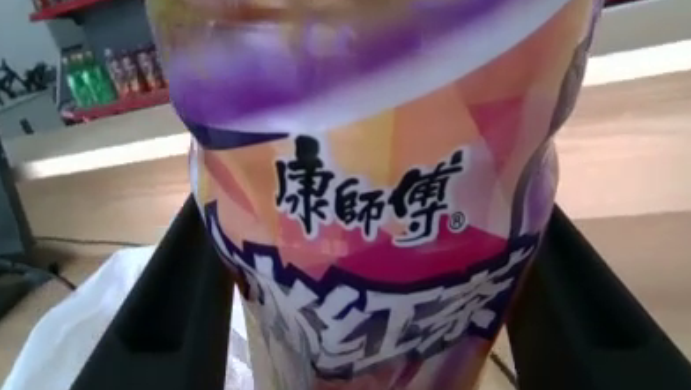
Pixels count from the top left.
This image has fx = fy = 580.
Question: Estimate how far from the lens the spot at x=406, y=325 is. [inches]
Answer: Approx. 3.4 inches

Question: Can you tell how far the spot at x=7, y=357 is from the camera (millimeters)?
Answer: Approx. 596 millimeters

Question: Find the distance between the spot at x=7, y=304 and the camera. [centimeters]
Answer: Approx. 69.2 centimeters

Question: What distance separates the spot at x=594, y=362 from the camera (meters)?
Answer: Approx. 0.078 meters

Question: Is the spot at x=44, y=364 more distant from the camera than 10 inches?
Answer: Yes

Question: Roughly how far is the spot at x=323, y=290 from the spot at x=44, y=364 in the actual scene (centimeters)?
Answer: Approx. 39.5 centimeters

